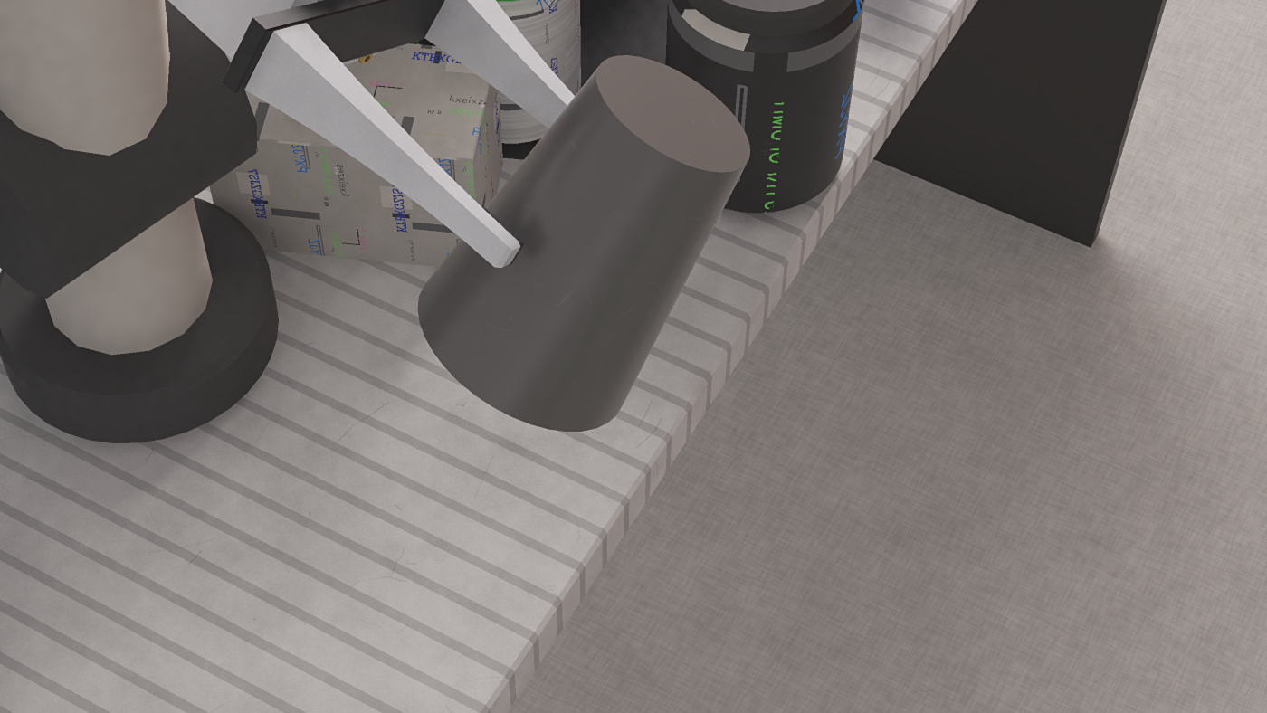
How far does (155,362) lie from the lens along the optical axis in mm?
919

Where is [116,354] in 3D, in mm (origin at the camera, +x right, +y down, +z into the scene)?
(-228, -1, 922)

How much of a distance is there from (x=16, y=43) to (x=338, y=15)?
21.1cm

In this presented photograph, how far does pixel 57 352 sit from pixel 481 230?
41.3 cm

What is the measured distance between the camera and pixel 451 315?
598mm

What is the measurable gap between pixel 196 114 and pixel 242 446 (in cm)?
16.8

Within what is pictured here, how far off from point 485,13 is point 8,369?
0.382 m

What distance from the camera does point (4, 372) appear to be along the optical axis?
3.144 feet

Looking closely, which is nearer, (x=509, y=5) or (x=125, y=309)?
(x=125, y=309)

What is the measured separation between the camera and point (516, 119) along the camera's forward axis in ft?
3.356

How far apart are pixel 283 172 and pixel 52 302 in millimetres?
120

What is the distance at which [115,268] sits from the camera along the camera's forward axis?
87.6 centimetres

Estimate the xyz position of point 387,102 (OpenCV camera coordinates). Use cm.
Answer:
(-11.2, -11.6, 95.5)

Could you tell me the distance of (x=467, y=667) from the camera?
2.855 feet

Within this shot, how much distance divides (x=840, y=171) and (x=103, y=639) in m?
0.419

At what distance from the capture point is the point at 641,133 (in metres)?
0.558

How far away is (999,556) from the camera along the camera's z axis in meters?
1.804

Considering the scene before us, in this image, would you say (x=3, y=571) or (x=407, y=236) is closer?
(x=3, y=571)

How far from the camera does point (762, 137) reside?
0.969m

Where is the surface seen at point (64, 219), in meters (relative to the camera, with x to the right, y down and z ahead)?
(-0.221, -0.053, 0.813)
